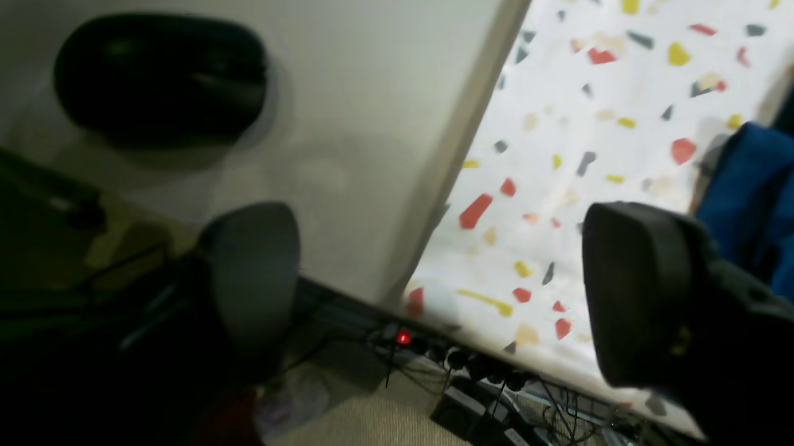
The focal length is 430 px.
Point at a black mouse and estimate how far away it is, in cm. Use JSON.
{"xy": [162, 76], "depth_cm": 21.3}
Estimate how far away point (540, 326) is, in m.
0.205
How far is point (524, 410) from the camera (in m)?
0.965
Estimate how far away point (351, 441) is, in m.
1.004
